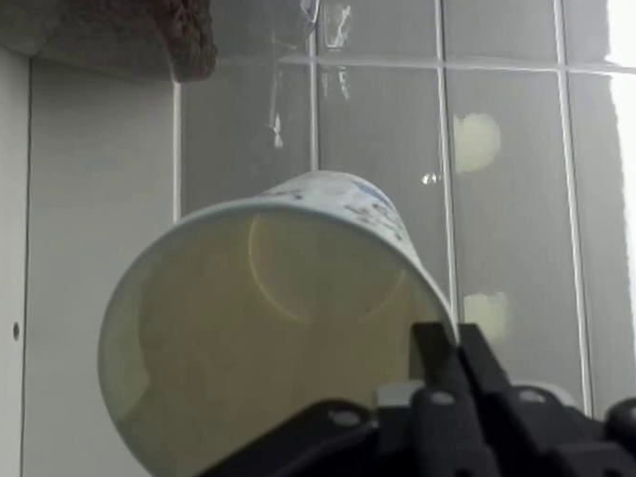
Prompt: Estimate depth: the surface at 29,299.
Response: 0.455 m

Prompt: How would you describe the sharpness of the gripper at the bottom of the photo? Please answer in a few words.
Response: Somewhat blurred and dark.

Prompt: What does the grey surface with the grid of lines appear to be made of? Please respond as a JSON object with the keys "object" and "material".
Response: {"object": "grey surface with a grid of lines", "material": "glossy tile"}

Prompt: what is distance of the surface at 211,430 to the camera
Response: 0.191 m

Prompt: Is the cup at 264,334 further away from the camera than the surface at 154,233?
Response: no

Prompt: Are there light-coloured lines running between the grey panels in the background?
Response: Yes, light-coloured lines run between the grey panels.

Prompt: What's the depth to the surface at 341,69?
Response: 0.535 m

